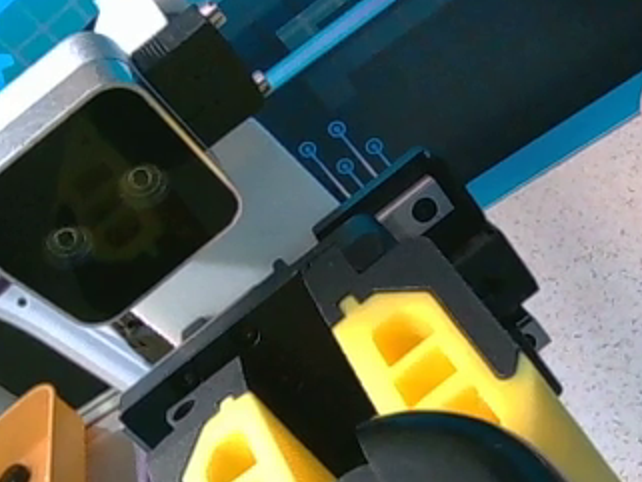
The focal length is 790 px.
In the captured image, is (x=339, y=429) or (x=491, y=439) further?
(x=339, y=429)

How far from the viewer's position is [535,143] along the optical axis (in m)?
0.803

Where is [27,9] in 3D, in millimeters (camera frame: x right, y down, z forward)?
(-257, -203, 703)

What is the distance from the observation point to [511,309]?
180 mm

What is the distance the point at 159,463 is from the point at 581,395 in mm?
452

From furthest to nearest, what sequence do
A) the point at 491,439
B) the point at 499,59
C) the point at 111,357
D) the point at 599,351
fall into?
the point at 499,59
the point at 599,351
the point at 111,357
the point at 491,439

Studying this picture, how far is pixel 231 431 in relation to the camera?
0.145m

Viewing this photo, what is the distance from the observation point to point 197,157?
14.5 centimetres

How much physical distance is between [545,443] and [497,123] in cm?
71.3

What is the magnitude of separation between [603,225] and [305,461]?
562mm

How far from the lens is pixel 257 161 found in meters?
0.174

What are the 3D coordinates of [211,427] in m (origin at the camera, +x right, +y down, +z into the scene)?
(-0.021, 0.035, 0.149)

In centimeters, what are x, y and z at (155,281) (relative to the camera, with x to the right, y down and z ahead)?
(-3.3, 0.8, 15.9)

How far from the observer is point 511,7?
2.398 ft

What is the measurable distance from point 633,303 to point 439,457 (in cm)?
52.6

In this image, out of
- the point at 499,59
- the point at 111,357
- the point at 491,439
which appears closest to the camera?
the point at 491,439

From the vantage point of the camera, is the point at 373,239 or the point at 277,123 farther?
the point at 277,123

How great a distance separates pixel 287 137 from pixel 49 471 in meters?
0.441

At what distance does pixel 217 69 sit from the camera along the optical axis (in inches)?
5.89

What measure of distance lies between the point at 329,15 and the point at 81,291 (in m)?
0.616

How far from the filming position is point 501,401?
121mm

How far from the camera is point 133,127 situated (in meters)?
0.136

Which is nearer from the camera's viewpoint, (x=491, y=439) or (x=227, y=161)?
(x=491, y=439)
